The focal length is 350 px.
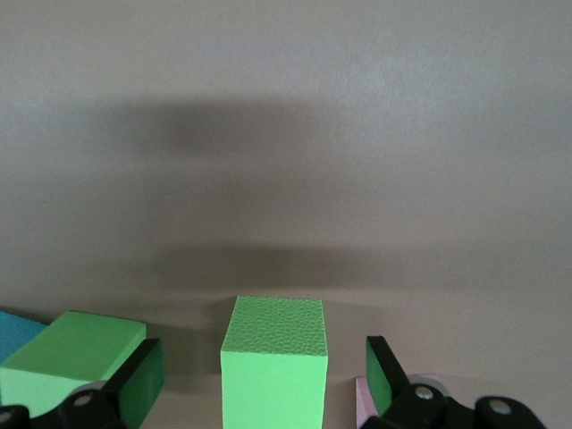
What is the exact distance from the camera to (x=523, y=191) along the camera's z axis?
0.22 meters

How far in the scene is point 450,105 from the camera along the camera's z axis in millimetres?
205

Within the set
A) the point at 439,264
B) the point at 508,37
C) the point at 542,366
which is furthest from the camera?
the point at 542,366

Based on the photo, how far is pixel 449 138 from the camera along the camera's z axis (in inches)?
8.28

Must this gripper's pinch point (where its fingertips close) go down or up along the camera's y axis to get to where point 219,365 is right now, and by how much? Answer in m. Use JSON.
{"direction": "down", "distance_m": 0.056}

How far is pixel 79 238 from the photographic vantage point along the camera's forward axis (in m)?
0.24

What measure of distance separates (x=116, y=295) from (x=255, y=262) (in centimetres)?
10.5

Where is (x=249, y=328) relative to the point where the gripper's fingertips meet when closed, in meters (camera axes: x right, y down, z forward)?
(-0.013, 0.010, 0.052)

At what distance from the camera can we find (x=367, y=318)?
25.0 cm

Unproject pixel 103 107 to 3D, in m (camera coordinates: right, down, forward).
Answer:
(-0.114, -0.067, 0.211)

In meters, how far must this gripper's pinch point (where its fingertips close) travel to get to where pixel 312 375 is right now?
0.05

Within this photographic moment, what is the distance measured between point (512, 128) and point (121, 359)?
28.6 cm

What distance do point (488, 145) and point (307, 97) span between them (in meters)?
0.12

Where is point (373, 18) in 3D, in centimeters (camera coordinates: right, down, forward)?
(4.8, -11.1, 19.3)

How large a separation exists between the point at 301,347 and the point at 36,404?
0.16 meters

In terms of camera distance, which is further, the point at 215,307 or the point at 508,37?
the point at 215,307

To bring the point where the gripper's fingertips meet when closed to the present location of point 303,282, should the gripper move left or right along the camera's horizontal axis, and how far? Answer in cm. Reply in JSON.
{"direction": "right", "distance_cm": 2.2}

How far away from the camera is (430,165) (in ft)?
0.71

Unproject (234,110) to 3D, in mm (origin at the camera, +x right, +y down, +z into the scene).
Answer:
(-32, -64, 210)

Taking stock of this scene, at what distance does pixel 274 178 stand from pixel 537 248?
0.596 feet

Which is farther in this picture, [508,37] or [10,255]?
[10,255]

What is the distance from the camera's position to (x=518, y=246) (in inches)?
9.04

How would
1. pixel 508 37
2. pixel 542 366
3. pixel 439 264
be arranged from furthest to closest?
1. pixel 542 366
2. pixel 439 264
3. pixel 508 37

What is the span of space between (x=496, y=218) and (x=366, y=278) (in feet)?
0.30

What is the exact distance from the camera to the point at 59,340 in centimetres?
22.4

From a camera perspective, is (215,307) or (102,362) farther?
(215,307)

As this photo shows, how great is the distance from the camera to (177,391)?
274 mm
